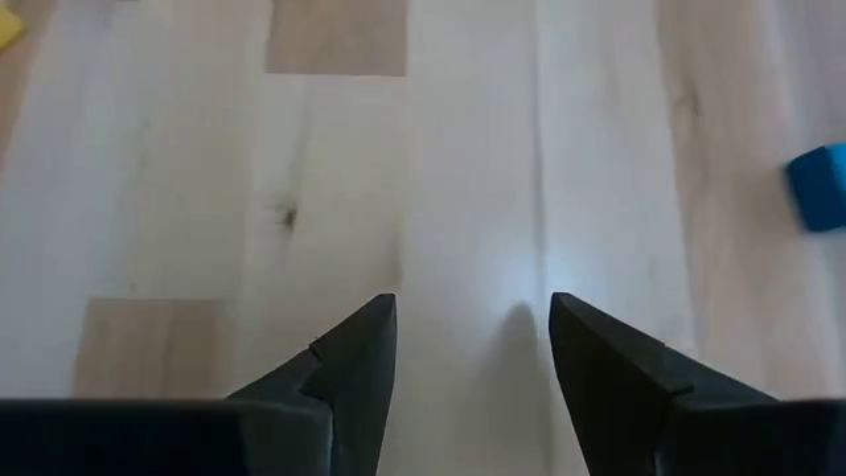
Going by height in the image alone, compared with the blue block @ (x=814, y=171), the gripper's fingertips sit lower.
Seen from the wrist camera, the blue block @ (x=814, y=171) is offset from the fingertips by 11 cm right.
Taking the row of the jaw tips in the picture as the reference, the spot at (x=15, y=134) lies above it.
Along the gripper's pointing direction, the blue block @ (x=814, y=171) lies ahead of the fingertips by 3 cm.
